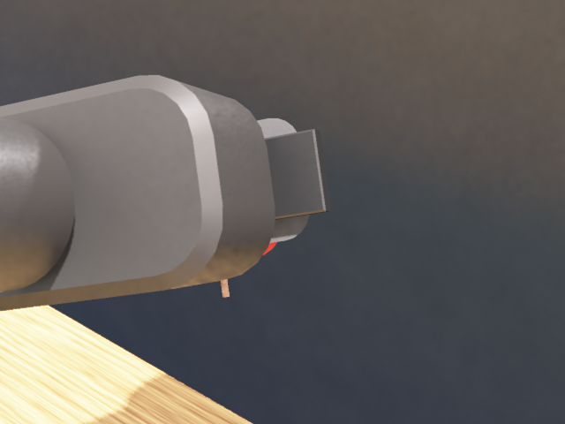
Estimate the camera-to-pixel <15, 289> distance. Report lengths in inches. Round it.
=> 8
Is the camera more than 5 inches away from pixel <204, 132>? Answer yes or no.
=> yes
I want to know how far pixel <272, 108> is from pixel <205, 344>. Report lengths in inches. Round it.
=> 12
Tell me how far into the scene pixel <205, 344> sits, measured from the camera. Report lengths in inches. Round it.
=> 35
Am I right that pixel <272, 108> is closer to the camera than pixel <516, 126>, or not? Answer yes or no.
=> no
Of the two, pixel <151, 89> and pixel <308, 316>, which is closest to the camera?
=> pixel <151, 89>
